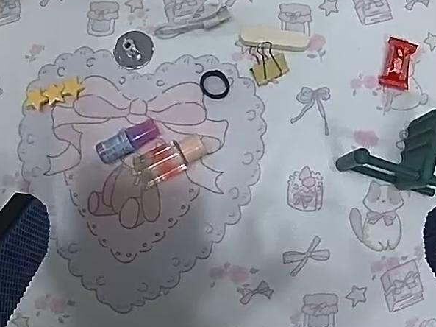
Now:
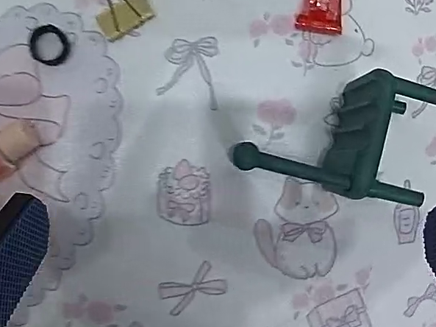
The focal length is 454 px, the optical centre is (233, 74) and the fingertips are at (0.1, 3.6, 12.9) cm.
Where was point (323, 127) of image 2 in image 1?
[395, 149]
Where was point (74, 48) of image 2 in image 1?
[232, 88]
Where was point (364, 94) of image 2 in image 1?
[425, 125]
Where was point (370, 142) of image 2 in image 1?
[430, 152]
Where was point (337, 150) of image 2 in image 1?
[405, 163]
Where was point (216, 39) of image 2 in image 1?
[329, 89]
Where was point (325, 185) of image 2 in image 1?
[396, 185]
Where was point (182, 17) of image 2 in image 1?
[307, 72]
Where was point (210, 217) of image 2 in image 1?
[322, 206]
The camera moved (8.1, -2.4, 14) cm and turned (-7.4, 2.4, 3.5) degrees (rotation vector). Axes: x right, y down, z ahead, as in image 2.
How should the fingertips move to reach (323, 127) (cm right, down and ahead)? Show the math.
Match in image 1: (395, 149)
Lens distortion: too large to triangulate
Depth by eye ≈ 27.5 cm
Right of the camera ≈ 5.6 cm
Down from the camera ≈ 3.3 cm
From the fingertips = (right, down, depth) - fingertips = (5.6, 3.3, 27.5) - (0.1, 3.6, 12.9) = (5.5, -0.3, 14.6) cm
If I closed now, would that point be between the fingertips? no
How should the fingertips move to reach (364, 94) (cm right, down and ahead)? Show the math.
Match in image 1: (425, 125)
Lens distortion: too large to triangulate
Depth by eye ≈ 23.6 cm
Right of the camera ≈ 7.0 cm
Down from the camera ≈ 1.1 cm
From the fingertips = (right, down, depth) - fingertips = (7.0, 1.1, 23.6) - (0.1, 3.6, 12.9) = (6.9, -2.5, 10.7) cm
If I closed now, would that point be between the fingertips? no
